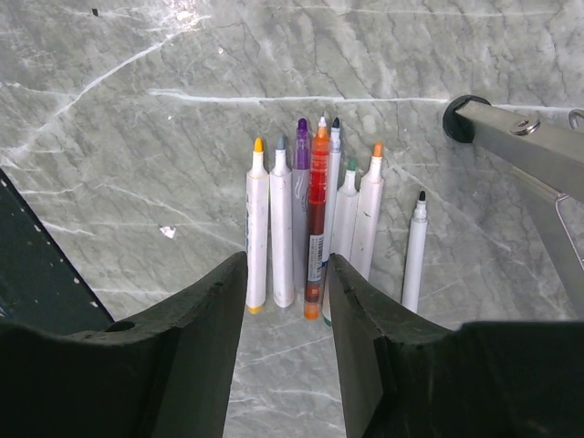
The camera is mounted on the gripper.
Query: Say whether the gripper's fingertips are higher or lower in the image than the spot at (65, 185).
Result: In the image, the gripper's fingertips appear lower than the spot at (65, 185).
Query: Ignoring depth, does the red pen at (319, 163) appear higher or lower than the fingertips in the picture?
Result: In the picture, the red pen at (319, 163) appears higher than the fingertips.
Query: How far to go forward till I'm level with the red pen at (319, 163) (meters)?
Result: 0.057 m more.
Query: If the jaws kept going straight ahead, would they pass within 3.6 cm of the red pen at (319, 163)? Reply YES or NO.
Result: YES
